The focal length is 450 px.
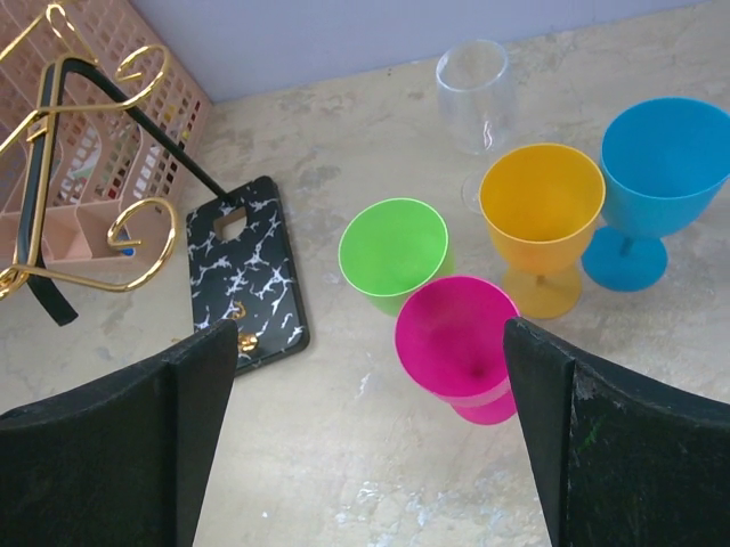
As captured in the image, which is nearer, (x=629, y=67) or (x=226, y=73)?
(x=629, y=67)

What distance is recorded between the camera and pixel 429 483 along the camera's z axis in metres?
0.408

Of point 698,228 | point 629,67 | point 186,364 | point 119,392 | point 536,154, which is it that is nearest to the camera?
point 119,392

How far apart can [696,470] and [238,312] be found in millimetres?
516

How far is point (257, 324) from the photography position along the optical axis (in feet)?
1.703

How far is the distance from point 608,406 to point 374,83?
0.654 meters

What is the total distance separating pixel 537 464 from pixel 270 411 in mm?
411

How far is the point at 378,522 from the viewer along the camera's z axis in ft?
1.339

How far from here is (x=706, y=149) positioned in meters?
0.309

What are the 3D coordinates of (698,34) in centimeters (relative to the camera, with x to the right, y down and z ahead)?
(38.0, -28.6, 51.6)

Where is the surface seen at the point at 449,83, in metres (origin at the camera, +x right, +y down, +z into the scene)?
(0.065, -0.165, 0.376)

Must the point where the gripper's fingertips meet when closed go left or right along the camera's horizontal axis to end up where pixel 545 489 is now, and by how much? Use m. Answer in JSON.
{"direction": "right", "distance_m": 0.046}

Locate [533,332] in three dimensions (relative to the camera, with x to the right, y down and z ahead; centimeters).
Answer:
(4.5, 1.5, 12.6)

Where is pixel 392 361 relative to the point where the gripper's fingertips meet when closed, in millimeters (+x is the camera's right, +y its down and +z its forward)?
(22, 70, 318)

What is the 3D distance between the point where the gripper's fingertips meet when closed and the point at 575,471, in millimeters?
74

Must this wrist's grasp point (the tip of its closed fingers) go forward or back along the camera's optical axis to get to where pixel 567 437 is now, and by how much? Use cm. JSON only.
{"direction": "back", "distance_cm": 4.8}

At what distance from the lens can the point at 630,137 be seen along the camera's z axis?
1.076 ft

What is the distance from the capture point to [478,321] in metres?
0.343

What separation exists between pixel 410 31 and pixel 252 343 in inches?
18.45

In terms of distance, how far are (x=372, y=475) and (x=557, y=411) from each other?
35.8cm

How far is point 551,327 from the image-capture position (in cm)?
43.1

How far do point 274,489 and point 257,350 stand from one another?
0.147 meters

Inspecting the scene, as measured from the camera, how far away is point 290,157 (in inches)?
25.49

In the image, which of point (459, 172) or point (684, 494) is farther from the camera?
point (459, 172)

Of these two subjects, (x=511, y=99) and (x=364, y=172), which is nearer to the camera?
(x=511, y=99)

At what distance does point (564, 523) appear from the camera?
0.105 metres

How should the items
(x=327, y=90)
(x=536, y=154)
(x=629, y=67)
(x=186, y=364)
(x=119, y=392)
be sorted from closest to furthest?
1. (x=119, y=392)
2. (x=186, y=364)
3. (x=536, y=154)
4. (x=629, y=67)
5. (x=327, y=90)
